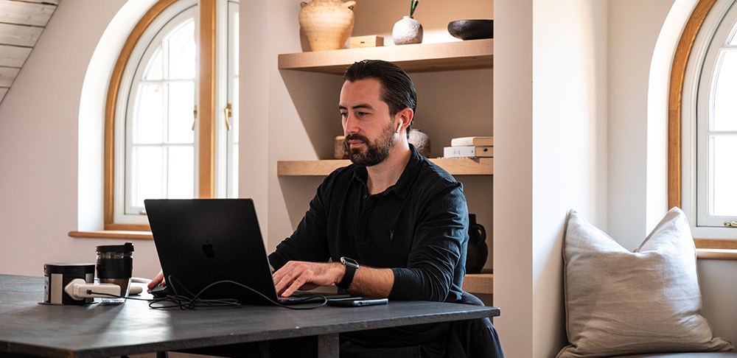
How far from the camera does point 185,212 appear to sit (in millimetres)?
2162

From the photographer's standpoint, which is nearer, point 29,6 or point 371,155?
point 371,155

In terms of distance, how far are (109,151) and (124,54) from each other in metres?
0.60

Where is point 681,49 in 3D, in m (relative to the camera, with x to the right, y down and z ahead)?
(1.35, -0.56, 3.99)

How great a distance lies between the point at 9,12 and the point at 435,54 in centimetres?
278

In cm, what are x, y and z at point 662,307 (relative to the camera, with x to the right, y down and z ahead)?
(109, 48, 343)

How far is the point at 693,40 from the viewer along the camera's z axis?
3949 mm

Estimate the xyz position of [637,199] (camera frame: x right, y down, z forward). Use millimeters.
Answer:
(1143, 89, 3916)

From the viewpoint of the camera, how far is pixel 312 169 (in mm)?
4074

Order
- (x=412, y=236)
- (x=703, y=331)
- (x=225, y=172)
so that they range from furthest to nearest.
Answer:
(x=225, y=172) > (x=703, y=331) > (x=412, y=236)

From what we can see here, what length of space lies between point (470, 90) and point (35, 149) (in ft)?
9.57

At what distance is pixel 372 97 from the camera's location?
2.72 metres

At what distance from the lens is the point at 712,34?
12.9 ft

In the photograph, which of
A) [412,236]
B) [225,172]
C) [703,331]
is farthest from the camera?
[225,172]

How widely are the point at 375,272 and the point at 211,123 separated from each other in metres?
3.07

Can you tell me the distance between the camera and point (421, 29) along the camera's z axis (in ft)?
13.0

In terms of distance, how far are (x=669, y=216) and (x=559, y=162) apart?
20.1 inches

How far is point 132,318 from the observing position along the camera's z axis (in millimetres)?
1865

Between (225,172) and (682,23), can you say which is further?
(225,172)

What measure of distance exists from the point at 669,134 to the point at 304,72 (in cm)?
167

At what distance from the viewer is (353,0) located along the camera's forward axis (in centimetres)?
436

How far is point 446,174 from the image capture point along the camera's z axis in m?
2.60

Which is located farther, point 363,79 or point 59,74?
point 59,74
